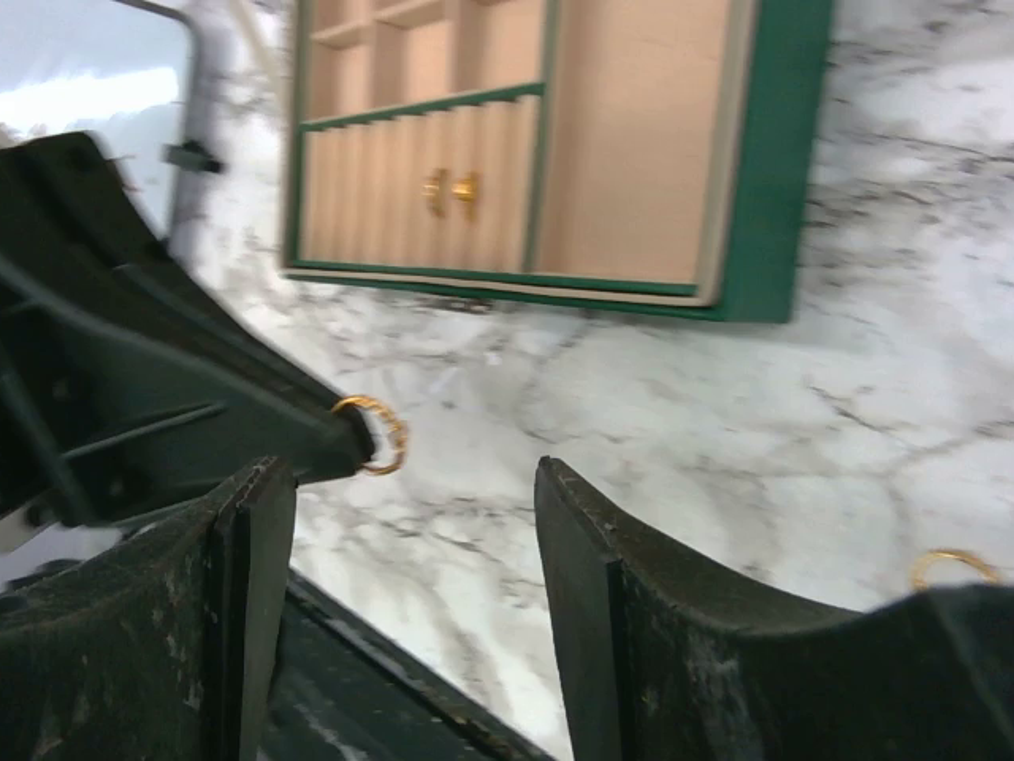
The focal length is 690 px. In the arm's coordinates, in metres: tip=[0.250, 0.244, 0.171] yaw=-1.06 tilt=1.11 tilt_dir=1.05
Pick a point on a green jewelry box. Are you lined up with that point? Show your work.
Green jewelry box: at (552, 146)
Spot straight below the gripper: (721, 433)
Offset right in the picture ≈ -0.033 m
Offset up in the picture ≈ 0.101 m
Picture right, in the arm's axes = (cos(yaw), sin(yaw)) = (cos(-1.06), sin(-1.06)) = (0.489, -0.872)
Picture up, in the arm's axes = (-sin(yaw), cos(yaw)) = (0.872, 0.489)
Move = offset right × picture right + offset up × picture up = -0.033 × (0.489, -0.872) + 0.101 × (0.872, 0.489) = (0.072, 0.078) m
Target = tip + move = (0.250, 0.244) + (0.072, 0.078) = (0.322, 0.322) m
Length of the move = √(0.072² + 0.078²) = 0.106 m
Lined up (within 0.02 m)? 0.106 ≥ 0.02, so no
